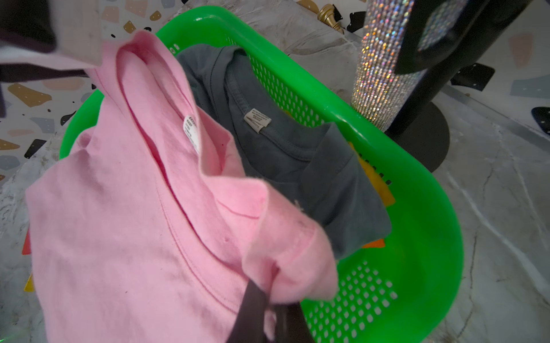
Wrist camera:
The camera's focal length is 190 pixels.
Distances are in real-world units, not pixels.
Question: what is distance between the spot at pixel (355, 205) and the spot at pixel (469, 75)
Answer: 24.5 centimeters

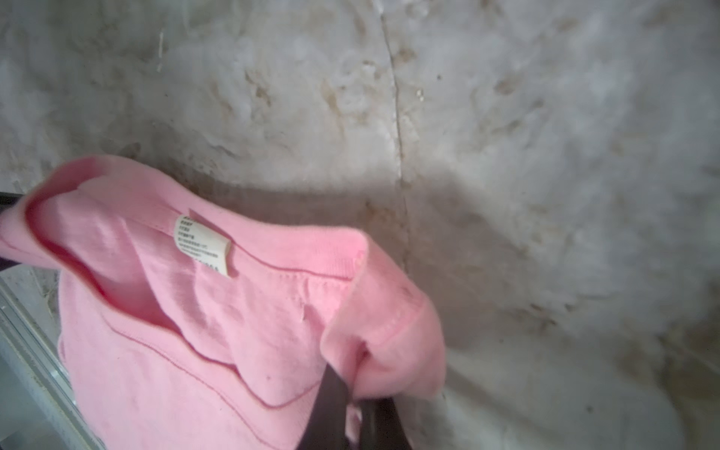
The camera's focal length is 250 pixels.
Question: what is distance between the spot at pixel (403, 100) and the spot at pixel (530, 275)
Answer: 6.4 centimeters

